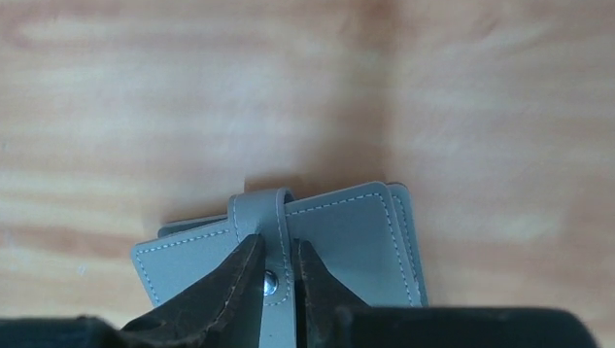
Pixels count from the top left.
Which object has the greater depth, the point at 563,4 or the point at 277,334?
the point at 277,334

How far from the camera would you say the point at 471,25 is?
13.1 centimetres

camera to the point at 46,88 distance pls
16.1 centimetres

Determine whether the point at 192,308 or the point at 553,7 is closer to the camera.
the point at 192,308

